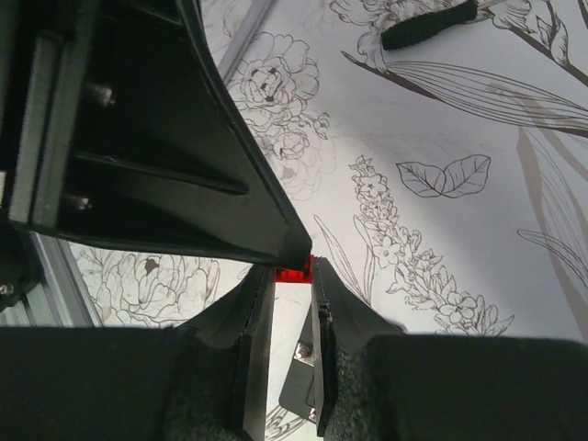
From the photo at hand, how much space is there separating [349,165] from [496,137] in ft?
0.36

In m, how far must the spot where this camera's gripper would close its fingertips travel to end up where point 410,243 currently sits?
0.15

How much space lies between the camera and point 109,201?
0.11m

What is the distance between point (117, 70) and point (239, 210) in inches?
2.08

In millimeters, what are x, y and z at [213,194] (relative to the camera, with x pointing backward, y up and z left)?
(-116, 9, 27)

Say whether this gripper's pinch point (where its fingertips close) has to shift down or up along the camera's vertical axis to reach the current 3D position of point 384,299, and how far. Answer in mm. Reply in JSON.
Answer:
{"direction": "down", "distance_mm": 39}

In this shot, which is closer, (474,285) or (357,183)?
(474,285)

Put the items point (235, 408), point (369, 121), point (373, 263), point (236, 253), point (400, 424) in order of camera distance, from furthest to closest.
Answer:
point (369, 121) → point (373, 263) → point (236, 253) → point (235, 408) → point (400, 424)

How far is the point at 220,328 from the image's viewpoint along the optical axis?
0.247ft

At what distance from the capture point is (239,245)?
123 mm

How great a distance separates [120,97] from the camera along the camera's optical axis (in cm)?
10.0

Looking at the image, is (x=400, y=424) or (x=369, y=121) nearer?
(x=400, y=424)

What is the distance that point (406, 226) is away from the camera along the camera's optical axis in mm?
271

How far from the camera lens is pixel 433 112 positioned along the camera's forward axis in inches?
11.12

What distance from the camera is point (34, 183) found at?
0.294 feet

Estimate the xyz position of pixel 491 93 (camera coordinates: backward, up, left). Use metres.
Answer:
(-0.271, 0.098, -0.148)

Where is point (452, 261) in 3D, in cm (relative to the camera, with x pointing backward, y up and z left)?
(-25.6, -2.8, -11.1)

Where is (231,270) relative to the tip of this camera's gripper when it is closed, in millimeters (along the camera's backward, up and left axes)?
(-161, -23, 51)

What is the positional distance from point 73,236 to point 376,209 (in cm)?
22.2

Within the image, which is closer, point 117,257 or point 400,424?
point 400,424

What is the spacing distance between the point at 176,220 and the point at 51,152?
3.8 cm

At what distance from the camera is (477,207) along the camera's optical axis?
25.8cm

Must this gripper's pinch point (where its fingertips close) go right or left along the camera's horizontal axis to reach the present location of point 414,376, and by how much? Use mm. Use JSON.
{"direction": "right", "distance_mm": 16}

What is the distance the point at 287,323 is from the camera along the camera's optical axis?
0.28m

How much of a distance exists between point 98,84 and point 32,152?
2.3 centimetres

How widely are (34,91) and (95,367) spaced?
3.15 inches

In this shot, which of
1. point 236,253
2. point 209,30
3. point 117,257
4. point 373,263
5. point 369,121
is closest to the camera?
point 236,253
